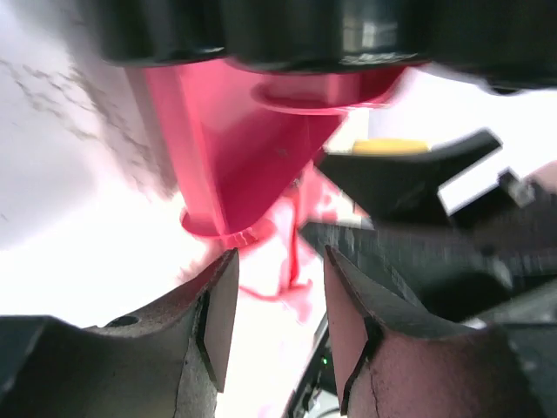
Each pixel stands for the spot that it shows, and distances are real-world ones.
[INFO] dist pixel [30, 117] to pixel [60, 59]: 0.024 meters.
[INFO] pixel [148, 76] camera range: 0.127 meters.
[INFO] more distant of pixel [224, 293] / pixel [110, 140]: Pixel [110, 140].
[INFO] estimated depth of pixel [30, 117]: 0.119 meters.
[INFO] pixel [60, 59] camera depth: 0.124 meters.
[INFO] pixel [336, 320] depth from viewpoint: 0.117 meters.
